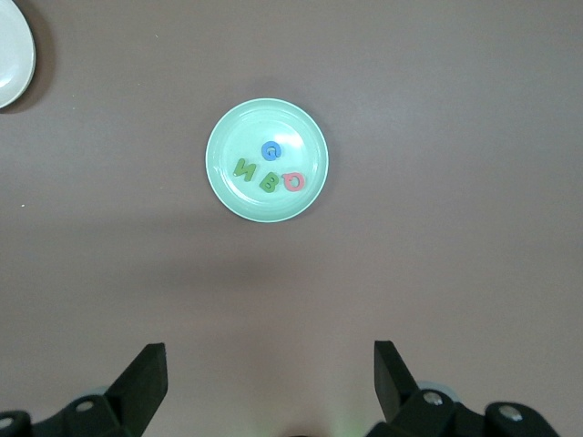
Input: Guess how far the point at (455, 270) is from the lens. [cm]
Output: 61.7
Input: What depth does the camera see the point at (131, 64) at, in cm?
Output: 57.0
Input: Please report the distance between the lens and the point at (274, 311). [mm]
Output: 636
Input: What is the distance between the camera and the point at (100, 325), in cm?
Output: 64.8
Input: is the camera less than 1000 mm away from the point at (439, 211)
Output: yes
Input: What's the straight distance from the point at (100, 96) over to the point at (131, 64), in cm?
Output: 7.5
